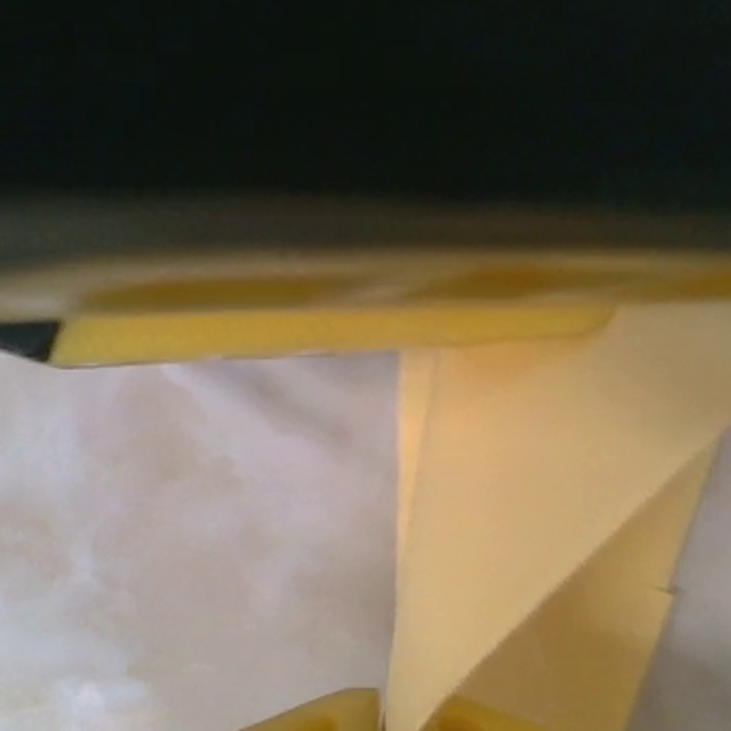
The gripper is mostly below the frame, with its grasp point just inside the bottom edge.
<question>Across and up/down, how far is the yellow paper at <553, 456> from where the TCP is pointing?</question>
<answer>Right by 1.8 cm and up by 3.0 cm.</answer>
